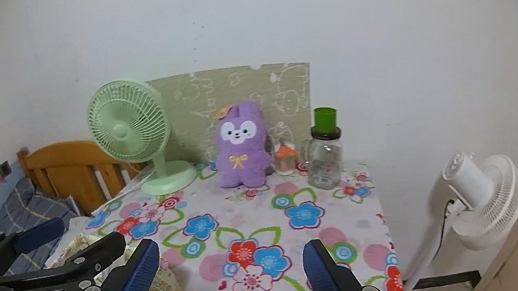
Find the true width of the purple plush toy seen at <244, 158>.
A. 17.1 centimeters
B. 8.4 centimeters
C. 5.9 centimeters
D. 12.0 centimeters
D

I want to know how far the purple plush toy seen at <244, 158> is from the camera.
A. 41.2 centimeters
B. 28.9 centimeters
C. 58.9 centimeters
C

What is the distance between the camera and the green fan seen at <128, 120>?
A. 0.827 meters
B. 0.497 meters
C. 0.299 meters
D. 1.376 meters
B

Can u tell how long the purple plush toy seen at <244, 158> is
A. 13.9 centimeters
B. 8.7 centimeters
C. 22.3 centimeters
C

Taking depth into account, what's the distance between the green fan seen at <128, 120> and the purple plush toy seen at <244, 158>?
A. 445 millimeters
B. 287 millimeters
B

